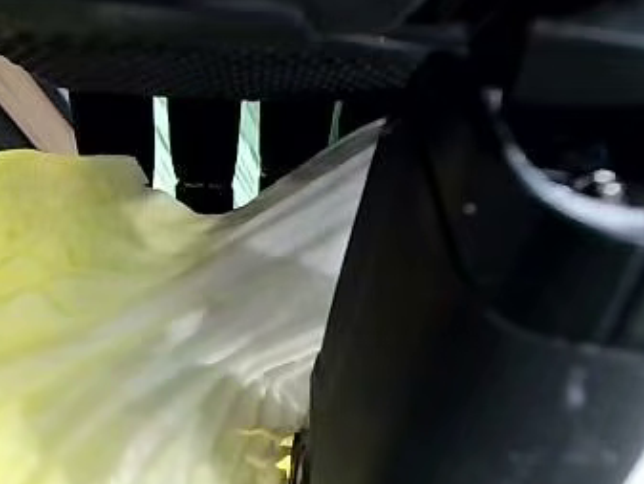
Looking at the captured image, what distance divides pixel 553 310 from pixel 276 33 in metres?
0.038

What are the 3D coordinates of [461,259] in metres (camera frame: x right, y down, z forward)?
(0.013, 0.002, 0.056)

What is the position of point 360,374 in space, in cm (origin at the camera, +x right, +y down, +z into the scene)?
(0.4, 1.6, 7.1)

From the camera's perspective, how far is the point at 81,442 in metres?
0.103

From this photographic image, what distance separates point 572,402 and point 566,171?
2.2cm

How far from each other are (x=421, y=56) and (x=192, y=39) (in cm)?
2.5

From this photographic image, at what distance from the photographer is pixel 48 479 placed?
0.102 m

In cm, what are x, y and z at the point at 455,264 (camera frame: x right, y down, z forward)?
(1.3, 0.2, 5.7)

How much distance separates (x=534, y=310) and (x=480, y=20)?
0.028m

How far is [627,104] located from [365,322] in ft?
0.111

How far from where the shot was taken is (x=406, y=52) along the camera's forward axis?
64 millimetres

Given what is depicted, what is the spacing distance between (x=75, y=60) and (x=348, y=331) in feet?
0.164

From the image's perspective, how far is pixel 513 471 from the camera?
0.209ft

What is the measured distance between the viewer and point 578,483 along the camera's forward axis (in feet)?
0.209

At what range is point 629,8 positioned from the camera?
0.179ft

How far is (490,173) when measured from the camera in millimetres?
54

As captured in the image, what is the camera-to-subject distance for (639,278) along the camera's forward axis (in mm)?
52

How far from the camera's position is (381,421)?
6.8cm
